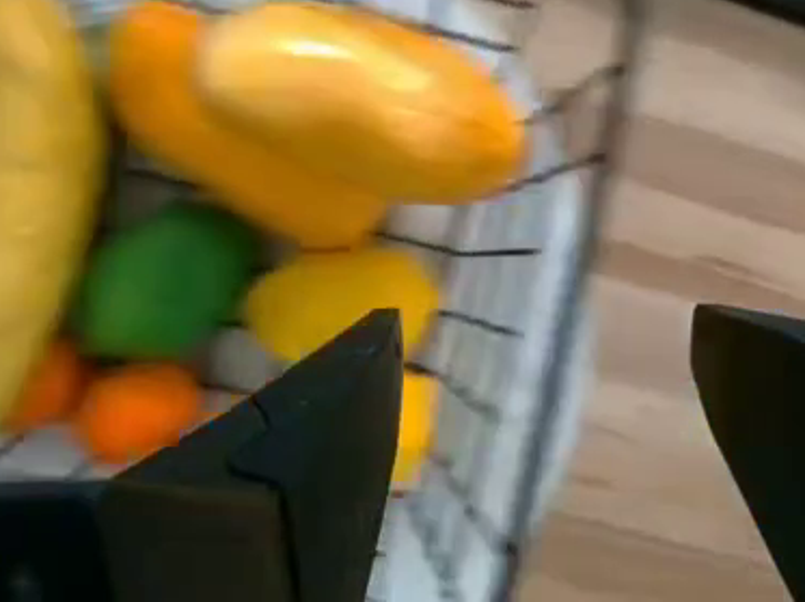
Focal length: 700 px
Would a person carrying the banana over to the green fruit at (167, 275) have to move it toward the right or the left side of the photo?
right
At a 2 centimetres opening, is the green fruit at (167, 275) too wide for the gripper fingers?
yep
